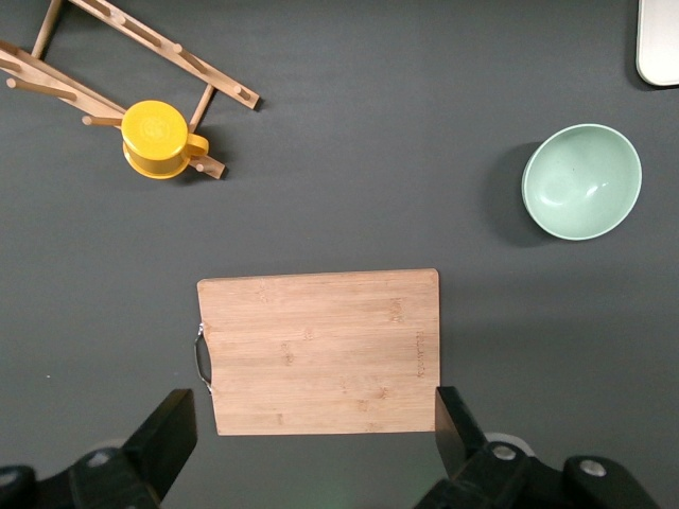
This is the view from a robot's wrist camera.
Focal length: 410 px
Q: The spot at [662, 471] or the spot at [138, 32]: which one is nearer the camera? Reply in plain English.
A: For the spot at [662, 471] versus the spot at [138, 32], closer to the camera is the spot at [138, 32].
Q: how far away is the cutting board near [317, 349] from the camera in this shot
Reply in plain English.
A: Relative to the camera, the cutting board near [317, 349] sits at a depth of 58.0cm.
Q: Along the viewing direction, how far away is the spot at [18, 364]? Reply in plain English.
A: From the lens, the spot at [18, 364] is about 62.0cm away.
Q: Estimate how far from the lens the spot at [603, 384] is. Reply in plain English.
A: The depth of the spot at [603, 384] is 57.9cm.
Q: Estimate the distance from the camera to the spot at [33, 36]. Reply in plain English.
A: From where the picture was taken, the spot at [33, 36] is about 52.8cm away.
